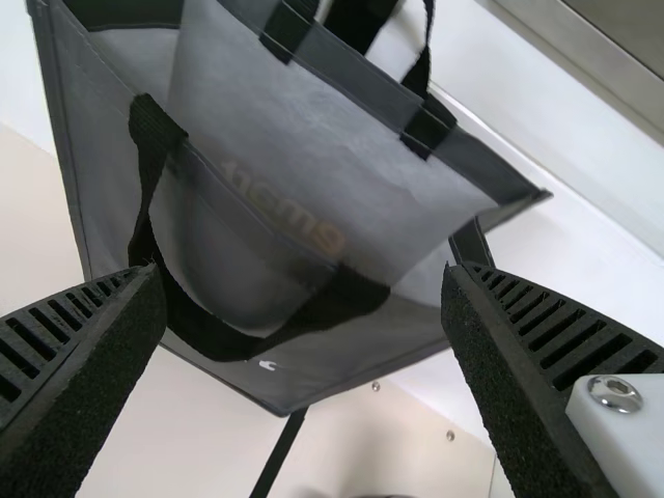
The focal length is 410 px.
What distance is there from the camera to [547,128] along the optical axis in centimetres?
43.1

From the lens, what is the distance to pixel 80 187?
0.956 feet

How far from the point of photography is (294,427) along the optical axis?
0.526m

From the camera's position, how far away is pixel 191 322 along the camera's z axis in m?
0.274

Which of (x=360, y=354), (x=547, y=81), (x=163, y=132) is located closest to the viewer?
(x=163, y=132)

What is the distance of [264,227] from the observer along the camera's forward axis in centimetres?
18.5

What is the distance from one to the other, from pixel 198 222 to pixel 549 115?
38.4 centimetres

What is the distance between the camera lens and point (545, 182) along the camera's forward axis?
0.999ft

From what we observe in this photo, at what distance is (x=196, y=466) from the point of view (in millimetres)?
459

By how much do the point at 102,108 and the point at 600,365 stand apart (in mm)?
237

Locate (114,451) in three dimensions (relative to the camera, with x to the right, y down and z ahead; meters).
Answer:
(-0.235, 0.219, 0.434)

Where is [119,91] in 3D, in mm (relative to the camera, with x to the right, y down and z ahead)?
(-102, -75, 193)

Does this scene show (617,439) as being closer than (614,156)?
Yes

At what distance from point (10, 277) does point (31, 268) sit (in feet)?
0.073

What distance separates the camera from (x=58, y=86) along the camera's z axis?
0.222 metres

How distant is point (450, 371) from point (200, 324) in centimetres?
37.6

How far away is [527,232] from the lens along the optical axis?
340 millimetres

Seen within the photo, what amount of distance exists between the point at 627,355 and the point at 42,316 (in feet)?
0.376

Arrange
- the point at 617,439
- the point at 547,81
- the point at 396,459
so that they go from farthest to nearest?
the point at 396,459 > the point at 547,81 > the point at 617,439

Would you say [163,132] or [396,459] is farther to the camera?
[396,459]

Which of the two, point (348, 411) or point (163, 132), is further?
point (348, 411)

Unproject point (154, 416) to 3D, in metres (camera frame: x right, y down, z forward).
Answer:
(-0.206, 0.193, 0.465)

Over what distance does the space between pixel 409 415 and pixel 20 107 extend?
0.674 m
